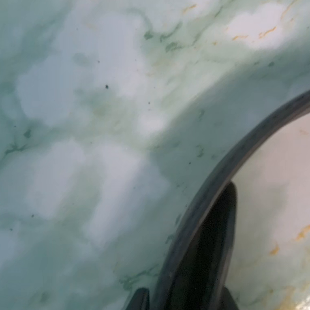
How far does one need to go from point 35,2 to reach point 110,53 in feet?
0.125

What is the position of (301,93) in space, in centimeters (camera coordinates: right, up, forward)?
(5.2, 2.0, 9.2)

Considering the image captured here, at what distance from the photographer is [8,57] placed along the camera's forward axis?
0.374 feet

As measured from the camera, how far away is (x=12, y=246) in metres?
0.110

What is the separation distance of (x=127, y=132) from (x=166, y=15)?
0.145 feet

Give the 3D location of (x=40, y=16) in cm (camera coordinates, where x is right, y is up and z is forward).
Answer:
(-4.6, 5.2, 11.2)

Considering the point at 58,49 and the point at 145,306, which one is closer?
the point at 145,306

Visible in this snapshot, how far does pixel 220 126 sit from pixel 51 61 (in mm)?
70

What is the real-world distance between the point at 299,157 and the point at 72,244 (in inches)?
3.47

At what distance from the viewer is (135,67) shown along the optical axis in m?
0.104

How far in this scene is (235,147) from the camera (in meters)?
0.096

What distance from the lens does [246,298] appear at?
9.3 cm

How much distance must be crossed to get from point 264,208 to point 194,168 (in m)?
0.028

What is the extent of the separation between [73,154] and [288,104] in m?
0.081

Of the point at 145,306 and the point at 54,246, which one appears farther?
the point at 54,246

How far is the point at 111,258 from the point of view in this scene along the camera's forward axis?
103 millimetres

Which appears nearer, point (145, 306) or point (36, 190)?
point (145, 306)

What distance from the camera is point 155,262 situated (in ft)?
0.327

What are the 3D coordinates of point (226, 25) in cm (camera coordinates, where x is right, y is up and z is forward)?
(2.7, 4.5, 9.8)

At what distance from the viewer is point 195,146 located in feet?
0.325

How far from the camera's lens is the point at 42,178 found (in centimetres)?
10.9
